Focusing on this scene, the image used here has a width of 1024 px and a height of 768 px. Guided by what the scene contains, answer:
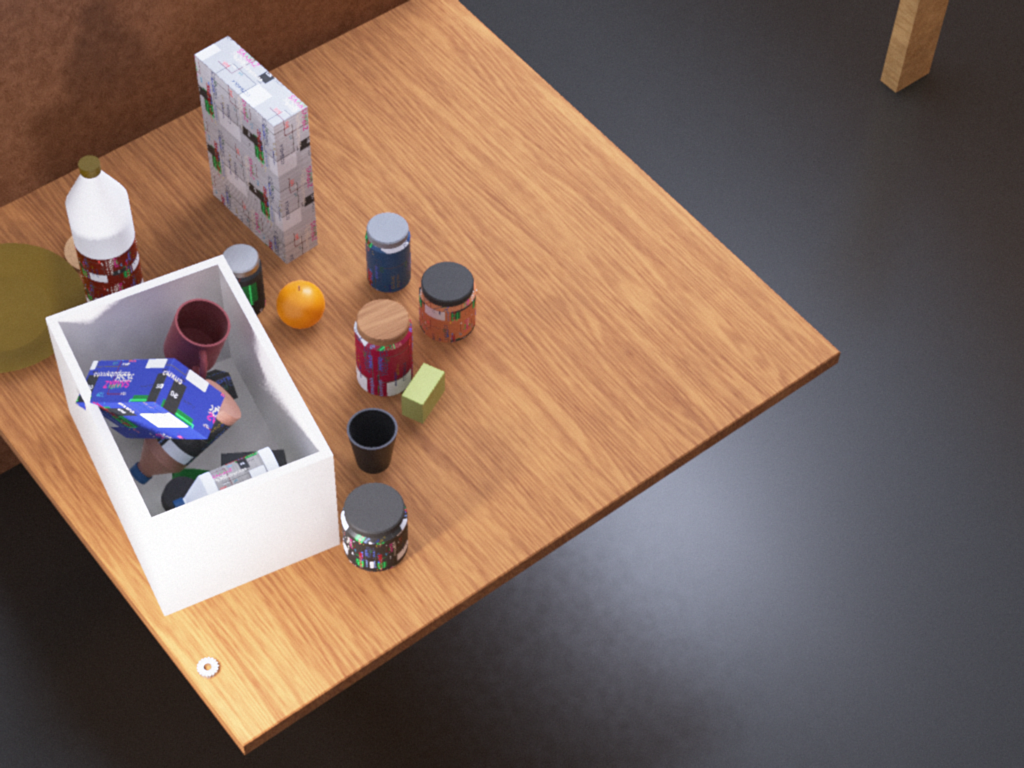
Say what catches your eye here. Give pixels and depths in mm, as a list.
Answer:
- bottle [102, 232]: 2823 mm

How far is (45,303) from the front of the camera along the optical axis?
301.0cm

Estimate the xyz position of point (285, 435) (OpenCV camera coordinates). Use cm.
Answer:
(-31.8, 7.2, 278.6)

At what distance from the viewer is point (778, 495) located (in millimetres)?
3610

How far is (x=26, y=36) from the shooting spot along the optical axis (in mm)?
2920

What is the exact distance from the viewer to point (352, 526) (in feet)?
8.78

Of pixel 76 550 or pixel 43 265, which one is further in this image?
pixel 76 550

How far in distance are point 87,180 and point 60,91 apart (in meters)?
0.33

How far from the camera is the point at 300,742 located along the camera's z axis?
329.0cm

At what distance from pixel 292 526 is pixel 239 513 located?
0.11 meters

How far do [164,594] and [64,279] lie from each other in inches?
24.11

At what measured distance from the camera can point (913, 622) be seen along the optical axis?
3.46 meters

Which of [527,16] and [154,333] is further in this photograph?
[527,16]

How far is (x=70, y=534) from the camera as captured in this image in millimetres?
3517

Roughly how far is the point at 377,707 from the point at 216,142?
987mm

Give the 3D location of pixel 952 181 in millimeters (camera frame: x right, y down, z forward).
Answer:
(906, -416, 4083)

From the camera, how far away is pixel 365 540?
268.4cm

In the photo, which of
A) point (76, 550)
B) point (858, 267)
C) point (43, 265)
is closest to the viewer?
point (43, 265)
